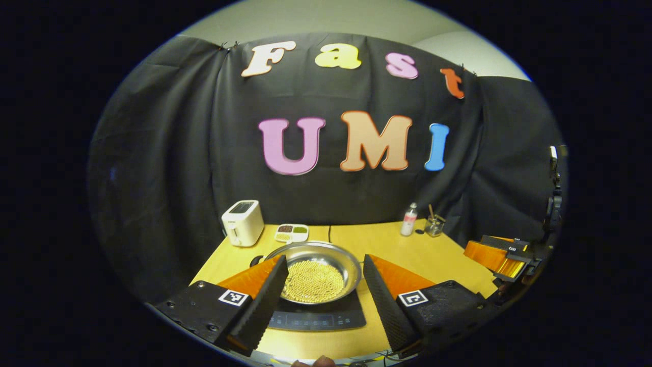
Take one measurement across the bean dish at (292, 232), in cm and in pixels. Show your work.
Actual size ≈ 15.7 cm
Edges: (275, 233), (308, 234)
Size in the image = sqrt((308 - 275)^2 + (234 - 233)^2) = 33 px
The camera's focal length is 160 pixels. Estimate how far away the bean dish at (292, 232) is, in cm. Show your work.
Depth = focal length * actual size / size in the image = 160 * 15.7 / 33 = 76.1 cm
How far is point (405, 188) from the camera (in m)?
0.819
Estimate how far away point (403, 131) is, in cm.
70.7
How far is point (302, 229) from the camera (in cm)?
77.5
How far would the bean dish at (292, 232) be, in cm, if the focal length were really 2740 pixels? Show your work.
Depth = focal length * actual size / size in the image = 2740 * 15.7 / 33 = 1303.6 cm
